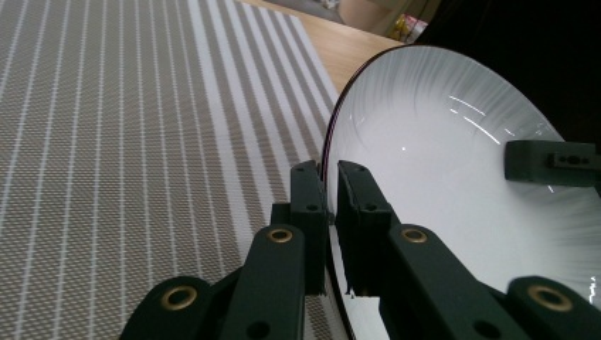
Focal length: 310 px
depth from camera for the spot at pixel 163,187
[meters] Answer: about 0.196m
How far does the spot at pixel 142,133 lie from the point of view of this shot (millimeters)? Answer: about 211mm
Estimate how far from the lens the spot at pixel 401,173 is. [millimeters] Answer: about 165mm
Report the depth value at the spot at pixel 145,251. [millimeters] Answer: about 169mm
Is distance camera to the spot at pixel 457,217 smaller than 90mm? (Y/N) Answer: N
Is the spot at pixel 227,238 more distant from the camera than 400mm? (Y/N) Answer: N
